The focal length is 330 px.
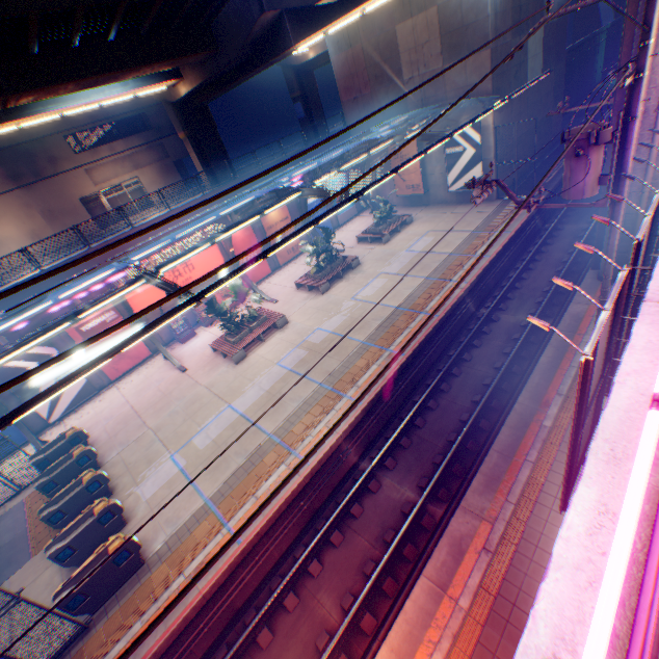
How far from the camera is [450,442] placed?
11.8 metres

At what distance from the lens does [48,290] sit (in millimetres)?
17207

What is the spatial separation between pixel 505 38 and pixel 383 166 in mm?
11135

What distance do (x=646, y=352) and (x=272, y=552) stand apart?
11.0m

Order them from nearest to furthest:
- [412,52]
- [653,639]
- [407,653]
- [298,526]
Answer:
[653,639] → [407,653] → [298,526] → [412,52]

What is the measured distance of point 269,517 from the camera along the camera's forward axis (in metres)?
10.4

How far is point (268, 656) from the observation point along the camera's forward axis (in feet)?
28.5

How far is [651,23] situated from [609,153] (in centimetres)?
710

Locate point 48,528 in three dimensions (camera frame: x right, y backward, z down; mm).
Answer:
(-10767, -12777, 7629)

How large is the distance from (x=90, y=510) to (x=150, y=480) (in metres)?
2.22

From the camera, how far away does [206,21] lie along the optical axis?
62.4ft

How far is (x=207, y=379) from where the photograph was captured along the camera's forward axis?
17.5 meters

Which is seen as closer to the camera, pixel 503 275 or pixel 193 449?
pixel 193 449

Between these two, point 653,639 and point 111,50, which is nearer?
point 653,639

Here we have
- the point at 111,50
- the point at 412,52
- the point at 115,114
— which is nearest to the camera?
the point at 111,50

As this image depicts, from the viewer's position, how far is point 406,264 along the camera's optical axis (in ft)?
68.5

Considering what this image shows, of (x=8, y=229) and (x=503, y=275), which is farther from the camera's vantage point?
(x=8, y=229)

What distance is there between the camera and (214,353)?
19445mm

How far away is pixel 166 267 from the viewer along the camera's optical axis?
35.8 ft

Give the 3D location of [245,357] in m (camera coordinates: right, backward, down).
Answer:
(-4.53, -18.06, 1.50)

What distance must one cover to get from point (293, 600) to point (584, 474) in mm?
9638

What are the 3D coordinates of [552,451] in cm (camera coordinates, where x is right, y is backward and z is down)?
(626, -931, 343)

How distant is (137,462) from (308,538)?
8312 mm
